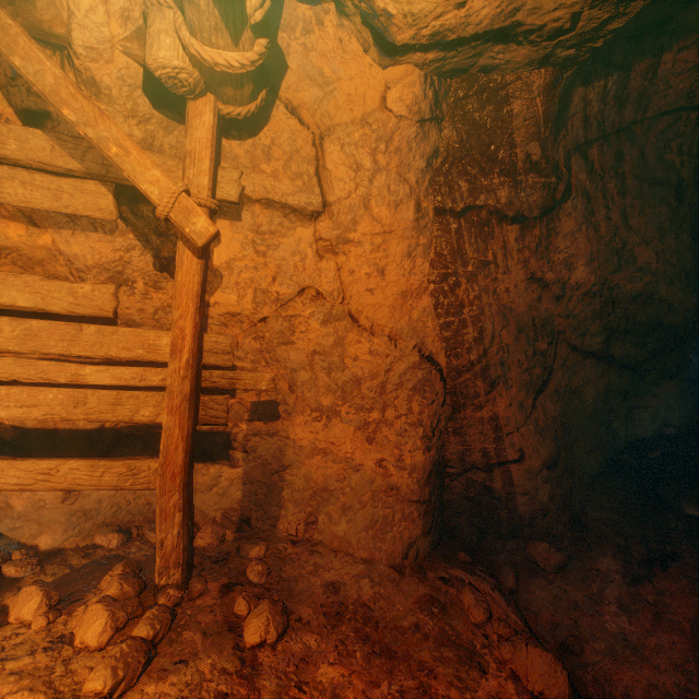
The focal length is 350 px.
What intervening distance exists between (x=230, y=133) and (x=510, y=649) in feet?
14.6

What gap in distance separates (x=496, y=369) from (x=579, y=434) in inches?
61.7

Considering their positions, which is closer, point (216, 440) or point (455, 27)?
point (455, 27)

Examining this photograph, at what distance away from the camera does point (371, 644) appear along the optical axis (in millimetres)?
2514

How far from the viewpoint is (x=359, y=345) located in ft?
11.3

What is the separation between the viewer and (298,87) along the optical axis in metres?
2.88

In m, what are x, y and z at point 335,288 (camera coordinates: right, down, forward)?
(-0.13, -0.58, 3.33)

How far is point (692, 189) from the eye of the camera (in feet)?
12.7

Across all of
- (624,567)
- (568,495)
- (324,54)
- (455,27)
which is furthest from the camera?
(568,495)

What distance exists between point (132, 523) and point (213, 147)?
3.53 m

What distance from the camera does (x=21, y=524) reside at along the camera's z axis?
3.19m

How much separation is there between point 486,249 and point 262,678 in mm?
3802

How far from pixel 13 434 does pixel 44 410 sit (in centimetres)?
97

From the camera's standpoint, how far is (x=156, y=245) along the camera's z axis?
117 inches

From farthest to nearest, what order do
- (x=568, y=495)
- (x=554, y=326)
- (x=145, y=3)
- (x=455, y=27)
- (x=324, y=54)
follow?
(x=554, y=326)
(x=568, y=495)
(x=324, y=54)
(x=455, y=27)
(x=145, y=3)

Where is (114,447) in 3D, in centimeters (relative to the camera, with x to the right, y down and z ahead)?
(-223, 93, 331)

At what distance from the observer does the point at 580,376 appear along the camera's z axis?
4.23 meters

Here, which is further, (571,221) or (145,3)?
(571,221)

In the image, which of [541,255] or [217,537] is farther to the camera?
[541,255]

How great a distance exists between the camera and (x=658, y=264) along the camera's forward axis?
398 cm

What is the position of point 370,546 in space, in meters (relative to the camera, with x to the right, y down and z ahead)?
(0.19, 1.80, 3.20)

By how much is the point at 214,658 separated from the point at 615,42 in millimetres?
5761

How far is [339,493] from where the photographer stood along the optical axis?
336 cm
